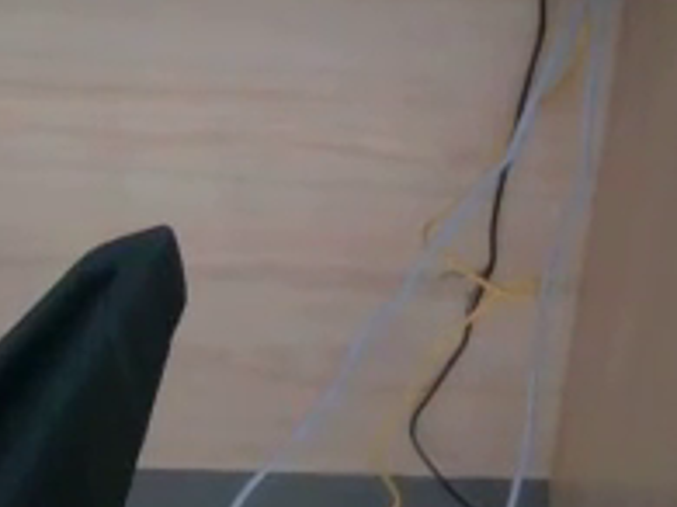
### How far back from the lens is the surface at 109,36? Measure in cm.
Looks like 93 cm.

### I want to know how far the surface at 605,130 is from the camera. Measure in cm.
About 87 cm.

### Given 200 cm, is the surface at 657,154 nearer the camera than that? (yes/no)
yes

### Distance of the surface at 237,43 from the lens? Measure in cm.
Depth: 92 cm.

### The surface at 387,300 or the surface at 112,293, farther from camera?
That would be the surface at 387,300.

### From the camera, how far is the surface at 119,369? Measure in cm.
It's 12 cm away.

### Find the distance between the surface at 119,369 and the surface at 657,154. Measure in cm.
approx 58 cm

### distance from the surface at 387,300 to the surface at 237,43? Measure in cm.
That's roughly 30 cm.

